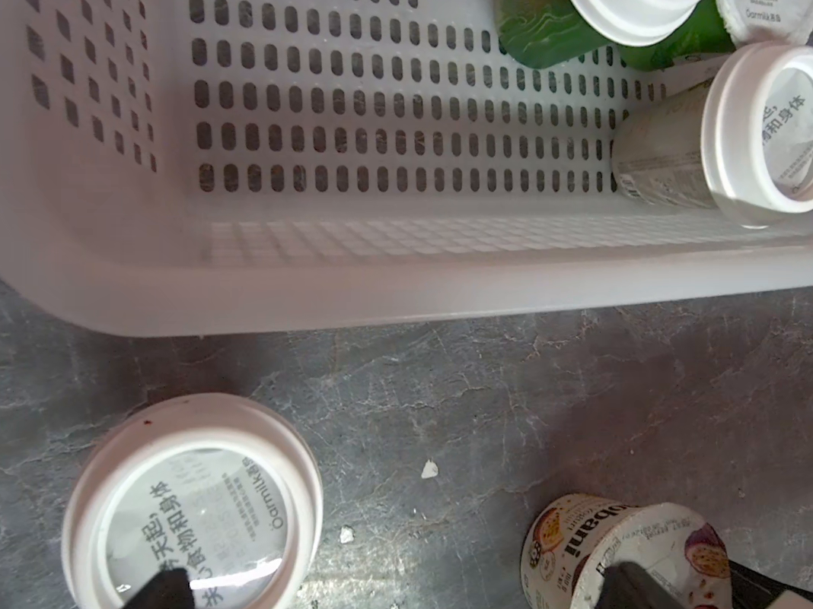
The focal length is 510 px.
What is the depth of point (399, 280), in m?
0.135
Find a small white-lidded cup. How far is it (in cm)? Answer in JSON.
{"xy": [190, 527], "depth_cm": 15.4}
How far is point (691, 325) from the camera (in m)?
0.310
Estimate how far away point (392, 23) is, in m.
0.240
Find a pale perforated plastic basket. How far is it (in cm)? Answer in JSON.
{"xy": [384, 290], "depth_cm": 13.3}
